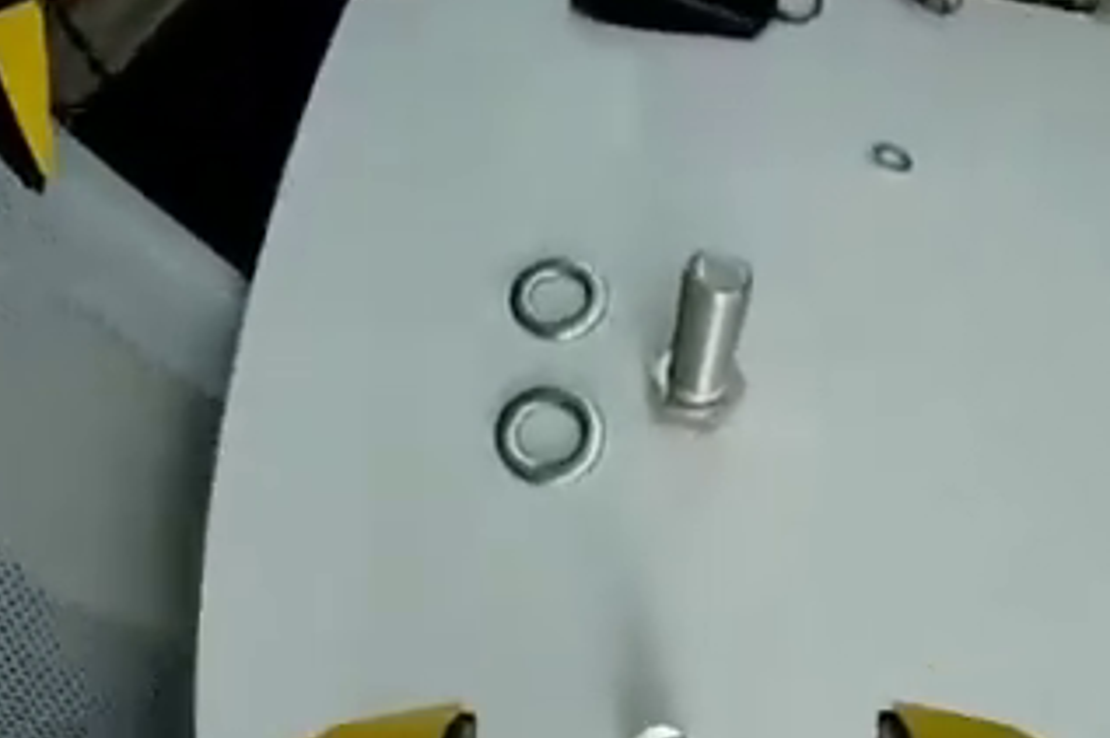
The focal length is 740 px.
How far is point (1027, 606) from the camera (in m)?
0.224
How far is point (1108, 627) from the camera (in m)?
0.220
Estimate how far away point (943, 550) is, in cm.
23.4
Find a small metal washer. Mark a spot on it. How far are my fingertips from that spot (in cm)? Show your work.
Where the fingertips would meet: pixel (706, 695), depth: about 12.8 cm
Small metal washer: pixel (540, 473), depth: about 24.1 cm
Forward = object depth - fingertip depth = 24.1 - 12.8 = 11.3 cm
Right of the fingertips: about -4.5 cm
Down from the fingertips: about -2.9 cm
Distance = sqrt(forward^2 + right^2 + down^2) = sqrt(11.3^2 + (-4.5)^2 + (-2.9)^2) = 12.5 cm
